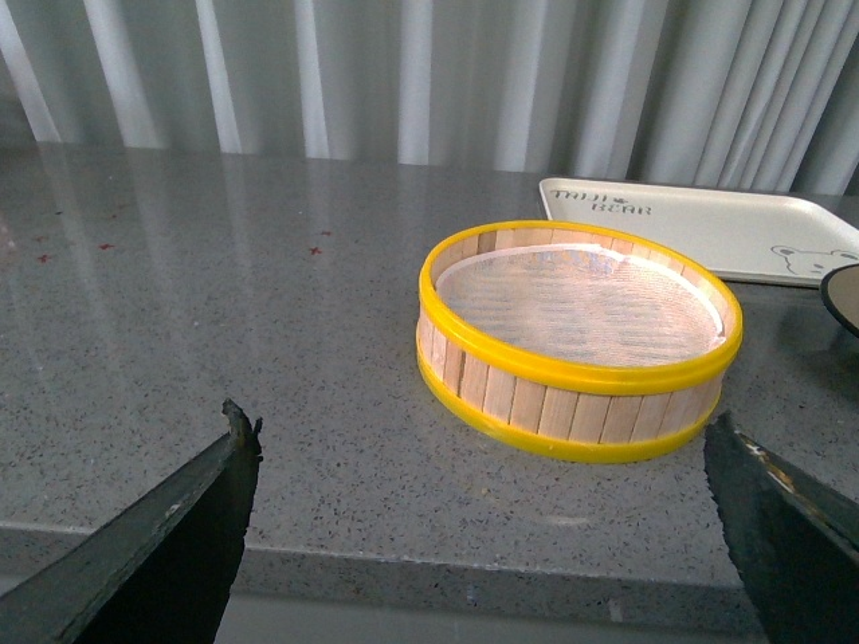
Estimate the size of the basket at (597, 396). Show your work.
Actual size ≈ 18.3 cm
Opposite edges: (421, 311), (723, 372)
Size in pixels = √((723 - 421)² + (372 - 311)²) = 308 px
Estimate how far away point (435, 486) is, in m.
0.29
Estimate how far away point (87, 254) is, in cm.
51.3
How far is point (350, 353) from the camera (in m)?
0.40
